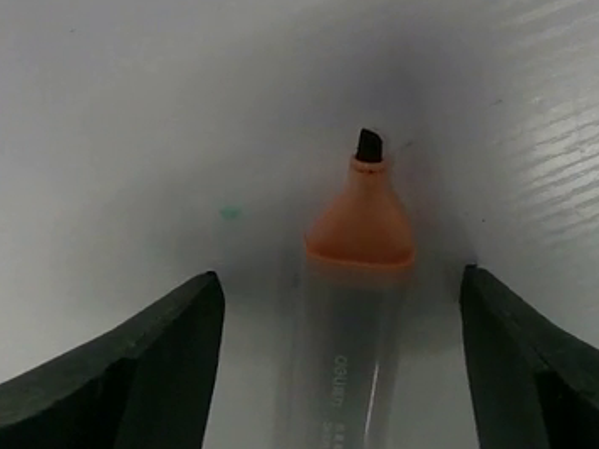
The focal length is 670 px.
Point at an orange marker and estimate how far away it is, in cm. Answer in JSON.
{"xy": [362, 253], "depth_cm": 13.6}
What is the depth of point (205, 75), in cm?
13.4
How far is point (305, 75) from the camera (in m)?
0.133
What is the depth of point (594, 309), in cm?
15.0
